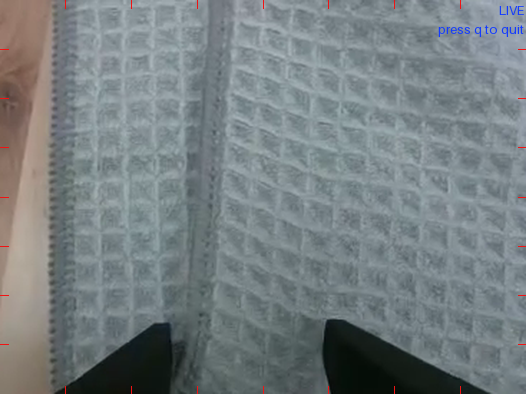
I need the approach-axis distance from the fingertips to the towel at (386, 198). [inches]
0.7 inches
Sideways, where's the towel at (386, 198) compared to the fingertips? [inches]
right: 1.4 inches
